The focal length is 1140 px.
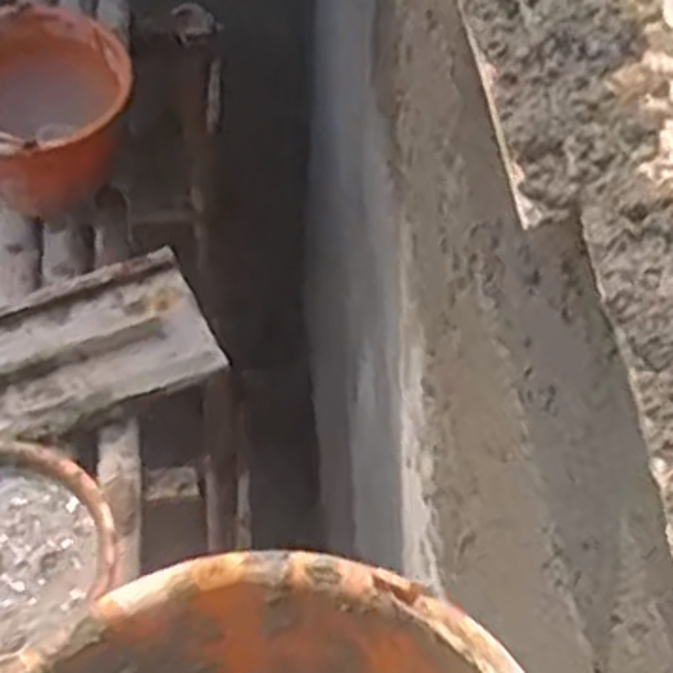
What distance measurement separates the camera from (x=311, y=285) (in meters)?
2.782

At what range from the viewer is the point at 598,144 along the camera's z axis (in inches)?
23.37

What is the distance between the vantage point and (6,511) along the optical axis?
4.111 ft

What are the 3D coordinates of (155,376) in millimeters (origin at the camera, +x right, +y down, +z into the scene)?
(-245, 54, 1527)

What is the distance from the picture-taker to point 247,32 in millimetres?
2507

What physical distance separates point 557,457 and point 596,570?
0.094 m

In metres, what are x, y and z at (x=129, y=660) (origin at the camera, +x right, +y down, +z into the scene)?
(-0.100, 0.156, 0.540)

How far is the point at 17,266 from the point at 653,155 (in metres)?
1.263

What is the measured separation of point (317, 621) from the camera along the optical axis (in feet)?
1.719

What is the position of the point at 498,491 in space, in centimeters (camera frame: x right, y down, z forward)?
(13.6, 13.1, 96.0)

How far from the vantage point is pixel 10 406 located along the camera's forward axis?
1489mm

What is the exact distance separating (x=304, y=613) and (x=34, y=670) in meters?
0.128

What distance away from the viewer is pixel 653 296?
53.8 cm

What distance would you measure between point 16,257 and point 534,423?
1078 millimetres

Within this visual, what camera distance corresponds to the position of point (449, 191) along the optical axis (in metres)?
1.096

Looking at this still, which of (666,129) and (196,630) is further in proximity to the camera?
(666,129)

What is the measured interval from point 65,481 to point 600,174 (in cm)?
85.6

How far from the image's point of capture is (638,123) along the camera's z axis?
0.604 metres

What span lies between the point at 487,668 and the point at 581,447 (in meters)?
0.302
